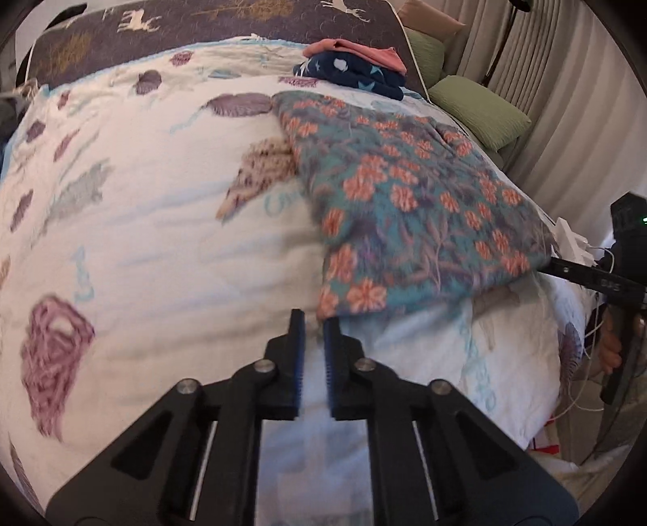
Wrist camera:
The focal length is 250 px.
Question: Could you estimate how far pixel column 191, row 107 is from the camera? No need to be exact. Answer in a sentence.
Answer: Pixel column 191, row 107 has a depth from the camera of 28 centimetres.

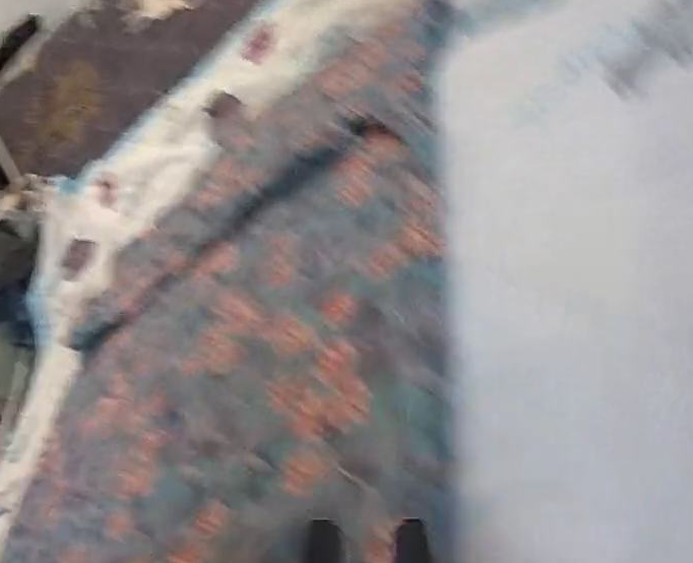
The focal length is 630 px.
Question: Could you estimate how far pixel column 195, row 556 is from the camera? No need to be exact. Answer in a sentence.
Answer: Pixel column 195, row 556 has a depth from the camera of 24 centimetres.

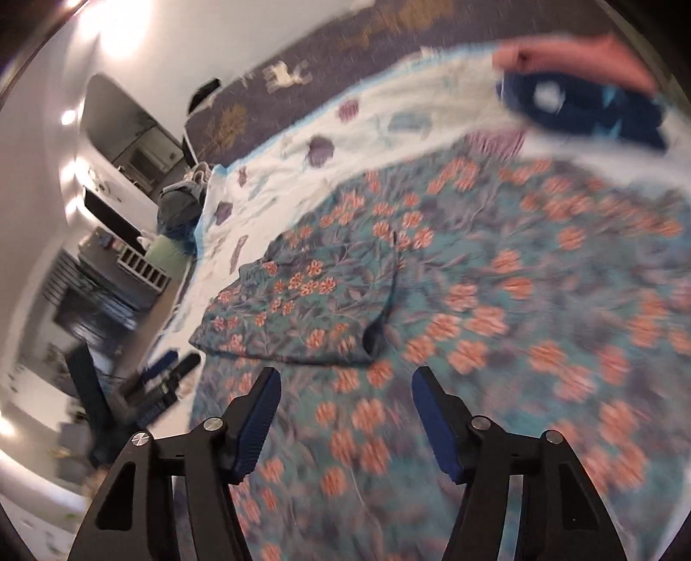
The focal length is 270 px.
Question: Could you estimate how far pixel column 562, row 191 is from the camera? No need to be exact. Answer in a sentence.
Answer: Pixel column 562, row 191 has a depth from the camera of 13 centimetres.

